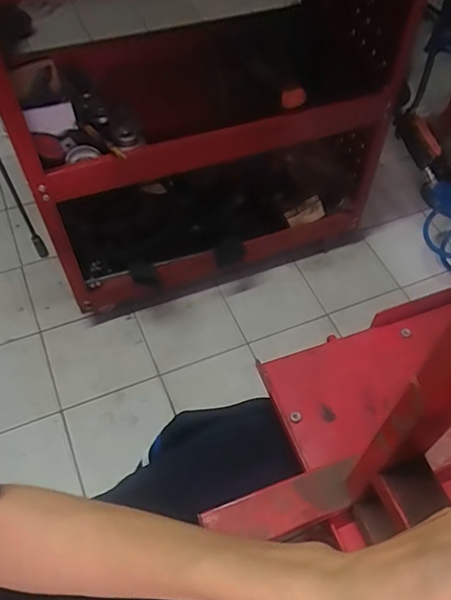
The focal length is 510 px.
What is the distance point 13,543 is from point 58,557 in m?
0.029

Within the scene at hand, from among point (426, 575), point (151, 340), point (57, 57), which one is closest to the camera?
point (426, 575)

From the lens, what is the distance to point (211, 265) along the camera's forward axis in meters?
1.151

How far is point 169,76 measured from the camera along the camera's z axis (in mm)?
1126

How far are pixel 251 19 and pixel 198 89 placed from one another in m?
0.181

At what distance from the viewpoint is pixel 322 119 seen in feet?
3.163

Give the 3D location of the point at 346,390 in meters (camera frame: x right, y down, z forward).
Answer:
(0.125, 0.094, 0.510)

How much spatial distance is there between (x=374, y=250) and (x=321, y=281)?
19.2 centimetres

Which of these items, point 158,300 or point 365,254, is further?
point 365,254

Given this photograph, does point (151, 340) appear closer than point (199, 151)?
No

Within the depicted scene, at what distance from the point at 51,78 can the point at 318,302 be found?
2.330 ft

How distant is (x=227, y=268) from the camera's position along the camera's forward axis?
1168 millimetres

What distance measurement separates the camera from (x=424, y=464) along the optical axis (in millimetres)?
354

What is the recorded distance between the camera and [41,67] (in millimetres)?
963

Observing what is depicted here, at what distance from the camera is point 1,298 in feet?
4.068

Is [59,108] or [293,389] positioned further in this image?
[59,108]

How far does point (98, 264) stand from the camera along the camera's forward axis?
3.490ft

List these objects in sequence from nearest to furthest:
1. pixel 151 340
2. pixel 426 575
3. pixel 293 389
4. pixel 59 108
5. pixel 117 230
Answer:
pixel 426 575 < pixel 293 389 < pixel 59 108 < pixel 151 340 < pixel 117 230

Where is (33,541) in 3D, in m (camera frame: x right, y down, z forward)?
(-0.117, 0.149, 0.313)

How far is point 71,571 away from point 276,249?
0.959 m

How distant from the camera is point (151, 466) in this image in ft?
1.838

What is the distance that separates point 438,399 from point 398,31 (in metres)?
0.875

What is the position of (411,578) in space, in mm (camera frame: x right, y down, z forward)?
(82, 122, 209)
